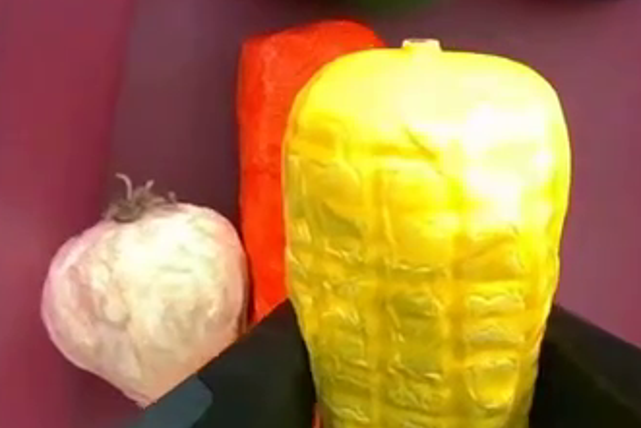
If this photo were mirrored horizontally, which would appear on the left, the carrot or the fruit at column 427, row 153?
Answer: the fruit
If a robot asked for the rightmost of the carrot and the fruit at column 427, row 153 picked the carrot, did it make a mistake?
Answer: yes
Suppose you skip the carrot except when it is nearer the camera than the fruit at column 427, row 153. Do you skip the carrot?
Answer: yes
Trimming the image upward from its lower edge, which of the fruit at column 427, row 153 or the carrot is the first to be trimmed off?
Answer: the fruit
